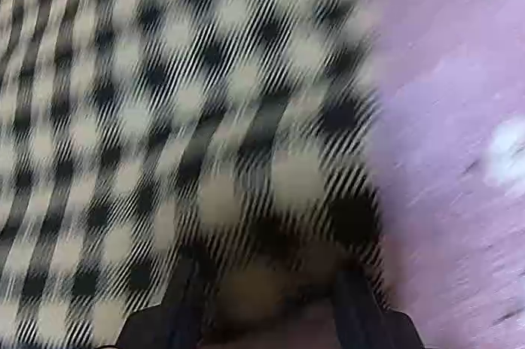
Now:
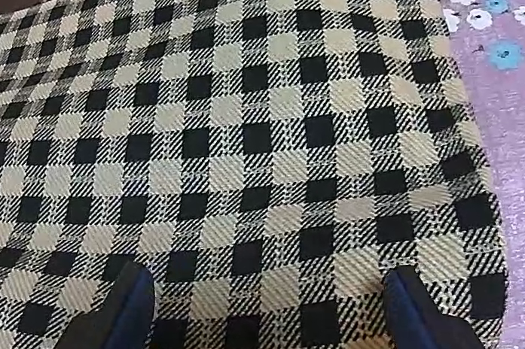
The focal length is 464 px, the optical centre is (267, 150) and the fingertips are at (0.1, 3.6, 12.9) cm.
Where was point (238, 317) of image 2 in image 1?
[185, 242]
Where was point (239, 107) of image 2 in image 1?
[190, 35]
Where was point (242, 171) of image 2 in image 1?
[200, 98]
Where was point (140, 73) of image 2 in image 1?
[95, 24]
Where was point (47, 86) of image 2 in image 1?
[18, 60]
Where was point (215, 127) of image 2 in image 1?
[169, 60]
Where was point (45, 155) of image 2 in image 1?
[28, 128]
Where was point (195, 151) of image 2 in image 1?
[156, 89]
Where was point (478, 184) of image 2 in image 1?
[371, 79]
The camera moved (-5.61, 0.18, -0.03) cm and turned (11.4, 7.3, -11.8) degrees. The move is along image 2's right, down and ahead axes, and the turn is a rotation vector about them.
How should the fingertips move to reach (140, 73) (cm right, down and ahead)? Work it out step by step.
Same point in image 1: (95, 24)
Lens distortion: too large to triangulate
Depth by eye: about 22.4 cm
Right of the camera: about -6.4 cm
Down from the camera: about -3.9 cm
From the fingertips = (right, down, depth) - fingertips = (-6.4, -3.9, 22.4) - (0.1, 3.6, 12.9) = (-6.5, -7.5, 9.5) cm
Would the fingertips close on that exact spot? no
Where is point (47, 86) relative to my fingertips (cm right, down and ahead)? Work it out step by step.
Same point in image 1: (18, 60)
Lens distortion: too large to triangulate
Depth by eye: about 23.5 cm
Right of the camera: about -12.2 cm
Down from the camera: about -3.6 cm
From the fingertips = (right, down, depth) - fingertips = (-12.2, -3.6, 23.5) - (0.1, 3.6, 12.9) = (-12.3, -7.2, 10.6) cm
Would the fingertips close on that exact spot? no
